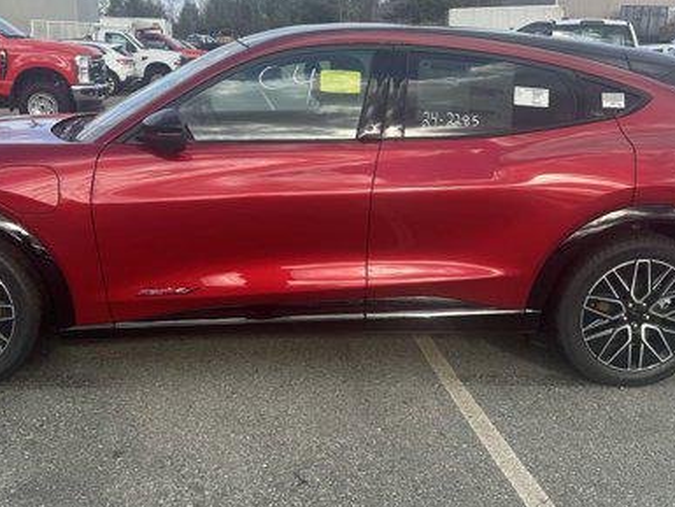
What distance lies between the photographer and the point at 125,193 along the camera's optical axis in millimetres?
3403

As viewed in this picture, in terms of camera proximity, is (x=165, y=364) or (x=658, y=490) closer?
(x=658, y=490)

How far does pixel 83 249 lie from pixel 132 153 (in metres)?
0.48

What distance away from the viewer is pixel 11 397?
11.6 feet

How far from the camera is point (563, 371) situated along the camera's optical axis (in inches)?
161

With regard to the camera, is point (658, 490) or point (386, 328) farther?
point (386, 328)

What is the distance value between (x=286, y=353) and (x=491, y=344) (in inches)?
44.9

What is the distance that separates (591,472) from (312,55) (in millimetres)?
2138

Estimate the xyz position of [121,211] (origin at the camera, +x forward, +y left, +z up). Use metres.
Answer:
(3.40, 0.94, 0.18)

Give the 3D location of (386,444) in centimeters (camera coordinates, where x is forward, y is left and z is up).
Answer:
(328, -20, -80)

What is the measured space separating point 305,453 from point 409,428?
0.49 metres

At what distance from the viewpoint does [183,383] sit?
12.4ft

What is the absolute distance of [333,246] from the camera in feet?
11.7

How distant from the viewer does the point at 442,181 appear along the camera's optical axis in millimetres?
3564

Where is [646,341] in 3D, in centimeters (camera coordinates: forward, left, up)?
(387, -148, -42)

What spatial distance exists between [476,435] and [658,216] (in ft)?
4.37

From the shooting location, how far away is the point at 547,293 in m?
3.80

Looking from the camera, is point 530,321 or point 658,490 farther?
point 530,321

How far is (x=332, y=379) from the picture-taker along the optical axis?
152 inches

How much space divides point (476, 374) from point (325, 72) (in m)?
1.66

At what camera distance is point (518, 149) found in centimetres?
365
